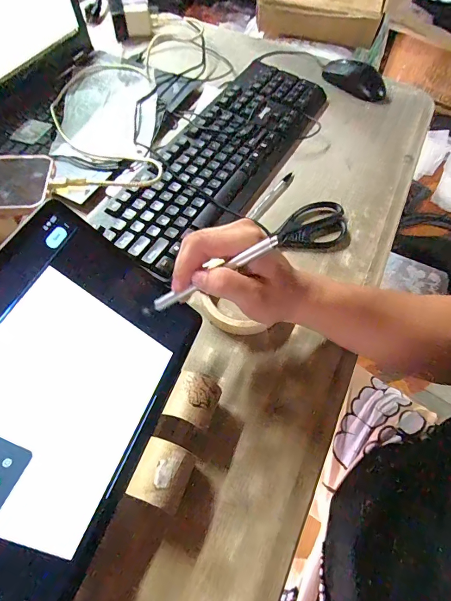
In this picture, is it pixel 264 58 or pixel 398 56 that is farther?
pixel 398 56

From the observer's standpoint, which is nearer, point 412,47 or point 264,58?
point 264,58

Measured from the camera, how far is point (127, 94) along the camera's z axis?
56.1cm

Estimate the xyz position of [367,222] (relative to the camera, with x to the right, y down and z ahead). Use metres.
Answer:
(0.181, -0.099, 0.454)

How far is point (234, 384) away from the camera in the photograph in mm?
340

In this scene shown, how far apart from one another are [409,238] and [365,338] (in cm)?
120.6

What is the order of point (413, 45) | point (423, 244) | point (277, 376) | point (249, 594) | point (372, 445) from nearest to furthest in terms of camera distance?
1. point (249, 594)
2. point (277, 376)
3. point (372, 445)
4. point (423, 244)
5. point (413, 45)

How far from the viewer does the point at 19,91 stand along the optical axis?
0.544 metres

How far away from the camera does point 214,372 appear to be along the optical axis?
349 mm

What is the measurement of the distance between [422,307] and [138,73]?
1.863 feet

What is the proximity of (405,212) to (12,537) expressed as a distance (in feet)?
5.387

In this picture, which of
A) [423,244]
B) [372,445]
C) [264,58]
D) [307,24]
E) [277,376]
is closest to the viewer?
[277,376]

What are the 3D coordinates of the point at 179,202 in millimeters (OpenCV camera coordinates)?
(-56, -120, 438)

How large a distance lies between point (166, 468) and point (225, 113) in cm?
48.0

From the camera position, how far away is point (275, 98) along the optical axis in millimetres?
554

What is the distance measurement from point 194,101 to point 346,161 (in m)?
0.269

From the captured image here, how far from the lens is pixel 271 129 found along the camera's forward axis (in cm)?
52.1

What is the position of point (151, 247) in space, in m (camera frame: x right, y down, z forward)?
(-0.083, -0.060, 0.400)

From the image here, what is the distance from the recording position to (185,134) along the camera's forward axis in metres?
0.505

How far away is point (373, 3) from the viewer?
95.9 cm

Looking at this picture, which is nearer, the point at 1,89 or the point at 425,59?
the point at 1,89

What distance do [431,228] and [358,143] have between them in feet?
3.604

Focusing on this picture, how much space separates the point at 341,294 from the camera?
1.027ft
